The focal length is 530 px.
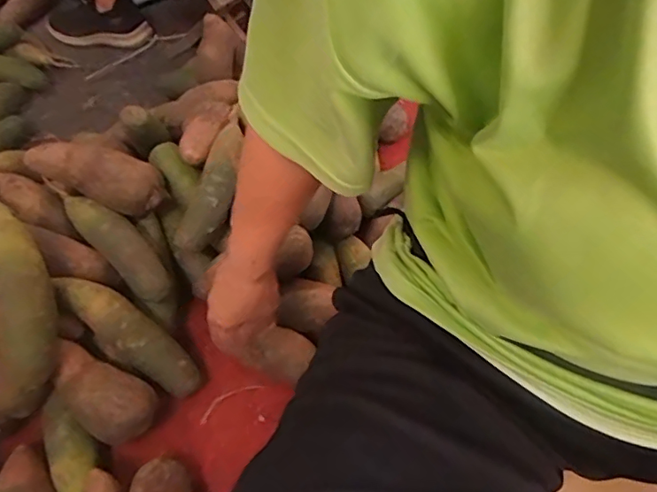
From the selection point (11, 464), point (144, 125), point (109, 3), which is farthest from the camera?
point (109, 3)

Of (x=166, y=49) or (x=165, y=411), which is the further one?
(x=166, y=49)

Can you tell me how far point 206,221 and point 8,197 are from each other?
260 millimetres

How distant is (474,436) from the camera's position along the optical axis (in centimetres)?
32.1

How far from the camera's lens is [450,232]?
0.31 m

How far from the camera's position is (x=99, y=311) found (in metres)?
0.66

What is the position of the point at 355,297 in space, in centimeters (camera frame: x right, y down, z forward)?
(2.1, 3.8, 38.7)

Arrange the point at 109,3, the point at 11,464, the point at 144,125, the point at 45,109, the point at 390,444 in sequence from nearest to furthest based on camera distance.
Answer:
the point at 390,444 → the point at 11,464 → the point at 144,125 → the point at 45,109 → the point at 109,3

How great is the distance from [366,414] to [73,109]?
1.00 metres

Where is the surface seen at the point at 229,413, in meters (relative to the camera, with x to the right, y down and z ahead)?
(-0.123, 0.211, 0.679)

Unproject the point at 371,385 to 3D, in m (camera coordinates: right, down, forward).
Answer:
(0.028, 0.088, 0.333)

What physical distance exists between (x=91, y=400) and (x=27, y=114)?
0.68 m

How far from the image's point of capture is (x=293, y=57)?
30.2cm

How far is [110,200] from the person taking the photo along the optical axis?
697 mm

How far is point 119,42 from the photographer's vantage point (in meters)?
1.23

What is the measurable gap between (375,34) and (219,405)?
58.8cm

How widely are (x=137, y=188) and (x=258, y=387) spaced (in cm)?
30.1

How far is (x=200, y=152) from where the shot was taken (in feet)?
2.36

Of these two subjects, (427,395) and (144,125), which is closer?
(427,395)

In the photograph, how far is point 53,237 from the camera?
70.2 centimetres

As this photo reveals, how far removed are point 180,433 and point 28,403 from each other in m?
0.17

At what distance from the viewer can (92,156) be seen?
0.71 meters

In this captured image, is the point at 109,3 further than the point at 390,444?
Yes
